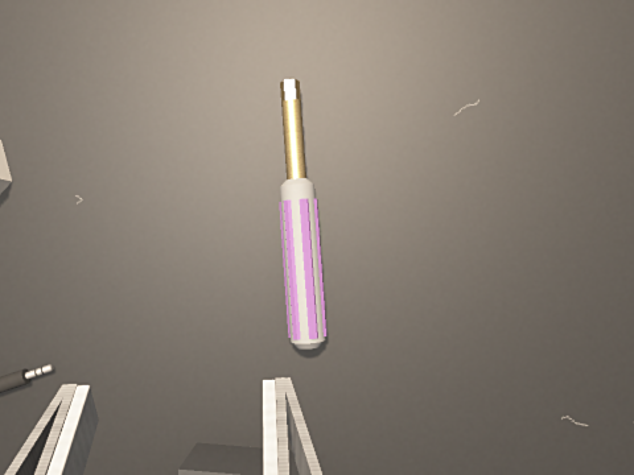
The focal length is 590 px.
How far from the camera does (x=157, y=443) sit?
0.286m

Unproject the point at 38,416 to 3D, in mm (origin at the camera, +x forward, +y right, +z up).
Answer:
(288, -141, -90)

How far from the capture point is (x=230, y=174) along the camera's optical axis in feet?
0.947

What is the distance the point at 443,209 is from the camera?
286 mm

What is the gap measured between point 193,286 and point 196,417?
0.064m

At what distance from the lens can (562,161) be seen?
0.936 feet

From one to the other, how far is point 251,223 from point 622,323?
7.09 inches

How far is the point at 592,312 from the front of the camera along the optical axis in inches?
11.16

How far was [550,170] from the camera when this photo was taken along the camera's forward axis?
0.285 metres

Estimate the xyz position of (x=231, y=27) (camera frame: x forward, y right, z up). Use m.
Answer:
(0.290, -0.043, 0.105)

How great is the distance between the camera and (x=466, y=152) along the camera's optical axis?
0.940 feet

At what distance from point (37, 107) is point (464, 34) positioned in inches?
8.49

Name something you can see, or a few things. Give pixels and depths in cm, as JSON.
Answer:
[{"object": "screwdriver", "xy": [300, 232], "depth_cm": 27.0}]

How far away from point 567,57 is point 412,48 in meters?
0.072

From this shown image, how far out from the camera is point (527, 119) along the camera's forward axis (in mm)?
286
